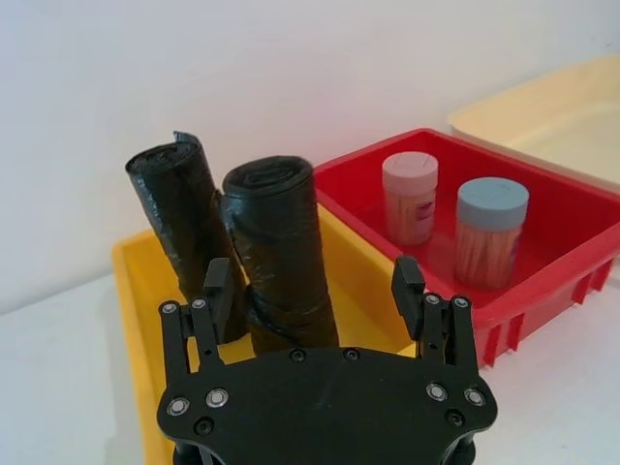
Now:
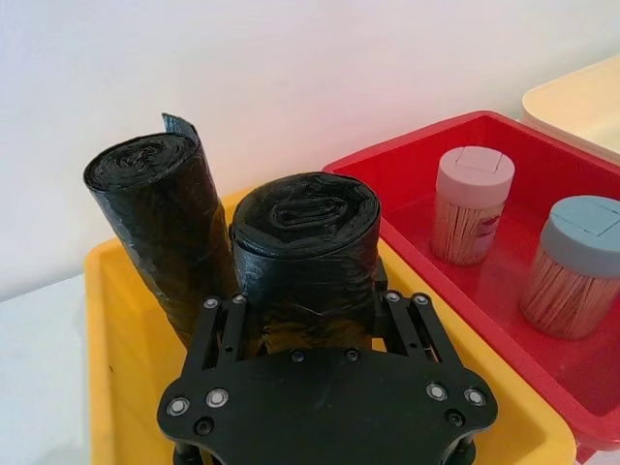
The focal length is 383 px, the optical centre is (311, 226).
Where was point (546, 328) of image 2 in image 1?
[473, 282]
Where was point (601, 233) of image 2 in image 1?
[491, 199]
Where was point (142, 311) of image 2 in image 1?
[155, 297]
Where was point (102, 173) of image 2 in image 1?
[137, 166]
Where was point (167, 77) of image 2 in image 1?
[170, 114]
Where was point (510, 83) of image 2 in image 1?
[451, 108]
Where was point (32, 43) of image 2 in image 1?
[70, 93]
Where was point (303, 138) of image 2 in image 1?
hidden
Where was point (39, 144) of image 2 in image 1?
[70, 170]
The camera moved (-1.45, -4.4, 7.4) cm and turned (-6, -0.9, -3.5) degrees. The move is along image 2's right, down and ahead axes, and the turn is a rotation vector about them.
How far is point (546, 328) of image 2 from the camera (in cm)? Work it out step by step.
In image 1: (473, 282)
Lens distortion: small
Without the rotation = (473, 282) rotated by (6, 0.9, 3.5) degrees = (476, 252)
Parallax in y = 252 - 328 = -76 px
Pixels from centre = 252 - 226 = 26 px
Depth = (focal length × move down - pixels from centre × move ahead) / parallax = (383 × (-4.4) - 26 × 7.4) / (-76) = (-1685.2 - 192.4) / (-76) = -1877.6 / (-76) = 24.7 cm
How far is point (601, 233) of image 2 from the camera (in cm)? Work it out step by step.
In image 1: (491, 199)
Lens distortion: small
Without the rotation = (491, 199) rotated by (6, 0.9, 3.5) degrees = (503, 169)
Parallax in x = 503 - 601 = -98 px
Pixels from centre = 503 - 311 = 192 px
Depth = (focal length × move right - pixels from centre × move ahead) / parallax = (383 × (-1.45) - 192 × 7.4) / (-98) = (-555.35 - 1420.8) / (-98) = -1976.15 / (-98) = 20.2 cm
